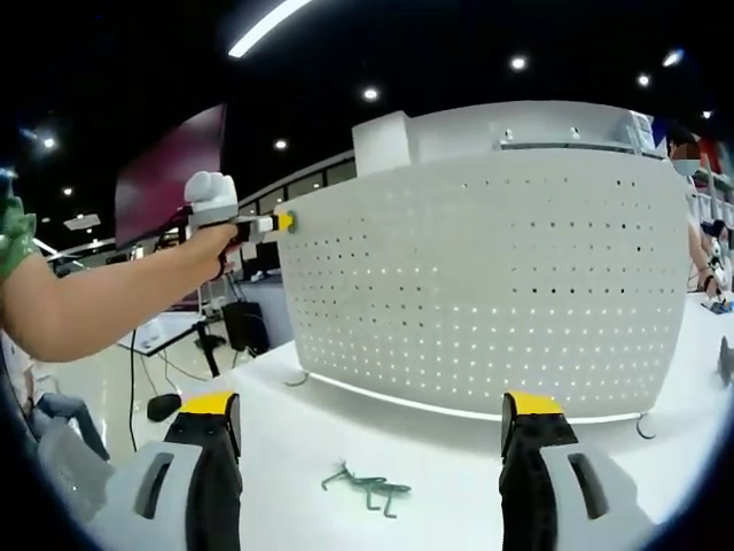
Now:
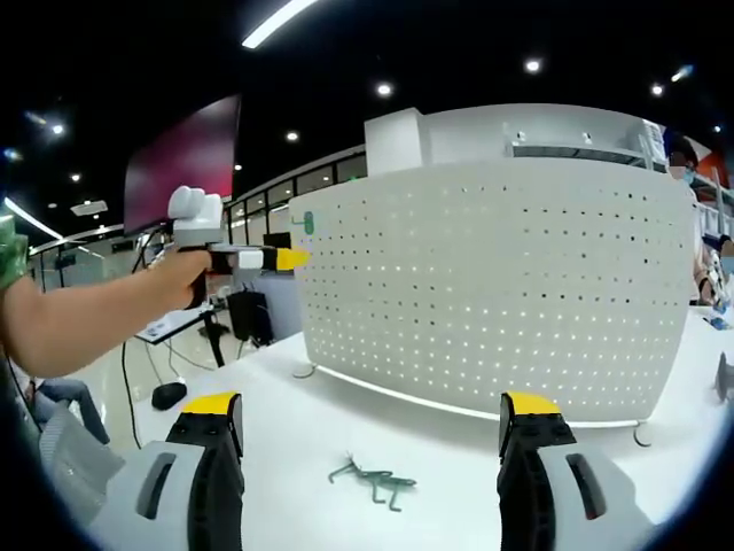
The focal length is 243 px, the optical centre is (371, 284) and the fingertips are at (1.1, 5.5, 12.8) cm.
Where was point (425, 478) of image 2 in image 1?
[420, 484]
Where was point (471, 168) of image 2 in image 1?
[461, 163]
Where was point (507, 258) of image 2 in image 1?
[497, 254]
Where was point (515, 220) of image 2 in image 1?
[505, 215]
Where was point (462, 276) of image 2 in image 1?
[451, 274]
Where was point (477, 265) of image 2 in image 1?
[465, 263]
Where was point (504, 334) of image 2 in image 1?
[495, 332]
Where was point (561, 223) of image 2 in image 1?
[552, 215]
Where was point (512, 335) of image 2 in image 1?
[503, 333]
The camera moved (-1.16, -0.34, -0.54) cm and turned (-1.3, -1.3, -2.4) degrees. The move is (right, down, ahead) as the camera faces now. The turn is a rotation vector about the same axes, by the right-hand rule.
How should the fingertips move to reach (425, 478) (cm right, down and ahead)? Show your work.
Match in image 1: (420, 484)
Lens distortion: too large to triangulate
Depth: about 22.0 cm
Right of the camera: about 6.6 cm
Down from the camera: about 23.8 cm
Offset = (right, down, depth) - fingertips = (6.6, 23.8, 22.0) - (1.1, 5.5, 12.8) = (5.5, 18.3, 9.2) cm
Between the fingers? no
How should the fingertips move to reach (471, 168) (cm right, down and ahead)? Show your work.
Match in image 1: (461, 163)
Lens distortion: too large to triangulate
Depth: about 25.9 cm
Right of the camera: about 12.5 cm
Down from the camera: about -14.4 cm
Offset = (right, down, depth) - fingertips = (12.5, -14.4, 25.9) - (1.1, 5.5, 12.8) = (11.4, -19.9, 13.1) cm
Between the fingers? no
